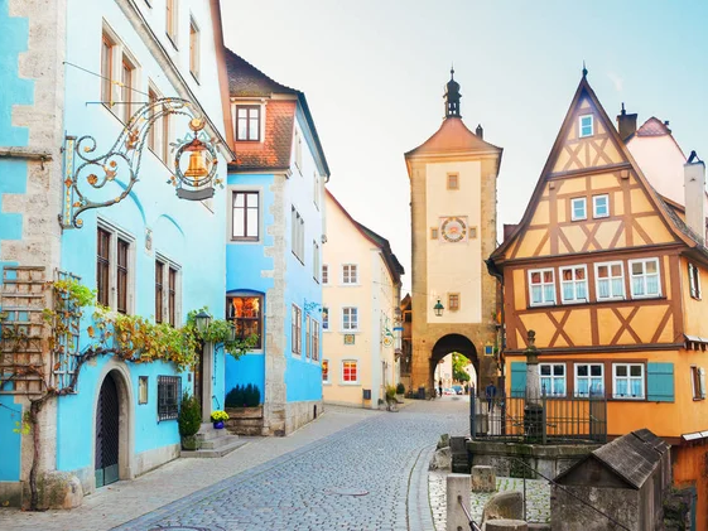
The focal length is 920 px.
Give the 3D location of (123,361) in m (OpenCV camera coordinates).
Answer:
(-3.84, 1.60, 15.35)

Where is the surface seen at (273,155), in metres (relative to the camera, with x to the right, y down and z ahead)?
(-2.37, -3.23, 27.08)

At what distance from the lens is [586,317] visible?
26.4 meters

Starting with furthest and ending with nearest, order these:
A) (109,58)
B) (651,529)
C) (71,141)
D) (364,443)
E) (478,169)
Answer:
(478,169) → (364,443) → (109,58) → (71,141) → (651,529)

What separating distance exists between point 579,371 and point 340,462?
9.74m

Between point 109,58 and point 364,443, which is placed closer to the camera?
point 109,58

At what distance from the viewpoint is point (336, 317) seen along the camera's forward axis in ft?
163

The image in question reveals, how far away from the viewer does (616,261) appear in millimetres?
26111

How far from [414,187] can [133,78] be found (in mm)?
44587

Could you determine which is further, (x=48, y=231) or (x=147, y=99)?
(x=147, y=99)

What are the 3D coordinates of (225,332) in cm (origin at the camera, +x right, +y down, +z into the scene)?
(-320, 166, 2291)

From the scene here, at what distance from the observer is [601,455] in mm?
9718

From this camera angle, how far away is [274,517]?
1198 centimetres

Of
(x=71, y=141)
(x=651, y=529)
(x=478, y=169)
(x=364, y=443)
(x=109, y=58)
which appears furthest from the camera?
(x=478, y=169)

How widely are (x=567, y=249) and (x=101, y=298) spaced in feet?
52.7

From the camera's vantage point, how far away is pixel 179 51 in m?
19.6

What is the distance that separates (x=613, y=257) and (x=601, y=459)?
17339 mm

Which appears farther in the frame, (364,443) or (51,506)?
(364,443)

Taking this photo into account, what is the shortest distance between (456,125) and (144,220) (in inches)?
1890

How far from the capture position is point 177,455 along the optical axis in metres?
19.1

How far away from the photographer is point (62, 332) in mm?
12462

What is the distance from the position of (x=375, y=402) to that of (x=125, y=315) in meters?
34.0

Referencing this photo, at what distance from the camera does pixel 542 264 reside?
2758 centimetres
